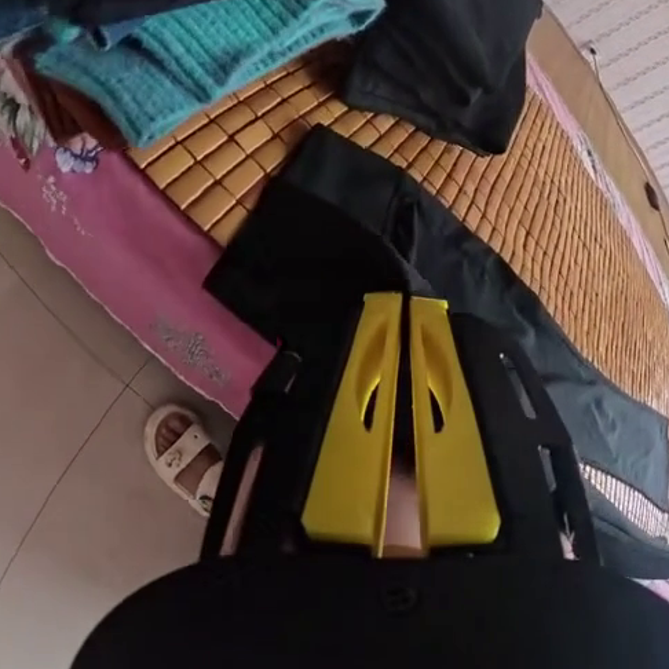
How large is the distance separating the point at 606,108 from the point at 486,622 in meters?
1.963

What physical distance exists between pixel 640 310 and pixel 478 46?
0.896 metres

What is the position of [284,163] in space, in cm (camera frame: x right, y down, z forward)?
(-5.2, -16.1, 34.7)

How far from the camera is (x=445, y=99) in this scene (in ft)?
1.211

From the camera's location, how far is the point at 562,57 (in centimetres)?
105.9

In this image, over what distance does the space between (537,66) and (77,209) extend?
3.815ft

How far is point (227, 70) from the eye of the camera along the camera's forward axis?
195mm

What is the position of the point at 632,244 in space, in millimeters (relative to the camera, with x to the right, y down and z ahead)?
(898, -262, 918)

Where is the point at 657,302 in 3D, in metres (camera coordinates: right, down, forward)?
(1.028, -0.082, 0.952)

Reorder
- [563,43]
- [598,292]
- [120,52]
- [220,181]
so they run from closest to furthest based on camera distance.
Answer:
[120,52]
[220,181]
[598,292]
[563,43]

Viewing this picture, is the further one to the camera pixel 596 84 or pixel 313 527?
pixel 596 84

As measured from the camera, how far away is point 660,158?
147.2 cm

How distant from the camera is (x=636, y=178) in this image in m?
1.189

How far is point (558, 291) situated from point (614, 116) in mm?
1491

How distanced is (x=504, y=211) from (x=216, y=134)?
0.429 meters

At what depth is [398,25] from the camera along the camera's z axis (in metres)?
0.306

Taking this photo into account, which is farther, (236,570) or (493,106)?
(493,106)

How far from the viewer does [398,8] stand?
29.1 centimetres

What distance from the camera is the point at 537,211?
0.596 meters

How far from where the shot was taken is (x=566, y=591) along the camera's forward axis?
0.044 metres

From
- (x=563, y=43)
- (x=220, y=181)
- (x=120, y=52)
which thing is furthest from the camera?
(x=563, y=43)

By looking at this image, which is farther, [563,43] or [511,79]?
[563,43]

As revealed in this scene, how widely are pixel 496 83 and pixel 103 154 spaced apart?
385 mm
